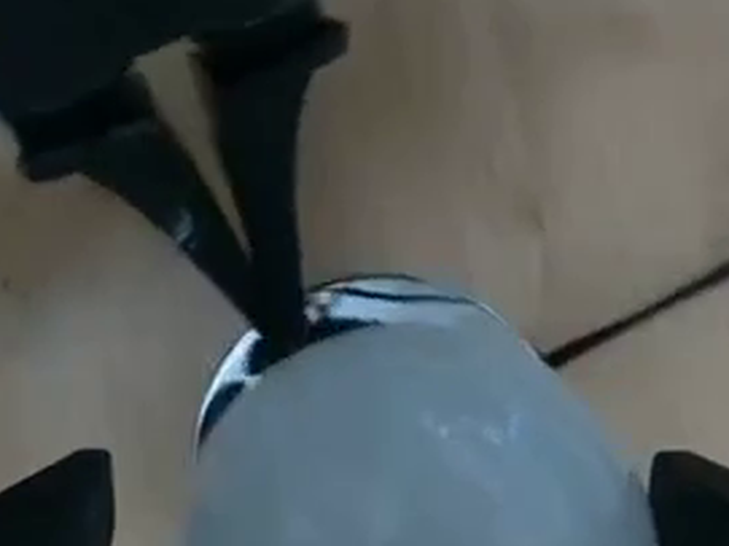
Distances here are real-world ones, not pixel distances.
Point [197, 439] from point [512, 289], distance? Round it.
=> Around 0.10 m.
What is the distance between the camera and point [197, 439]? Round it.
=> Around 0.24 m.
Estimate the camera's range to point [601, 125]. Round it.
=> Around 0.26 m.
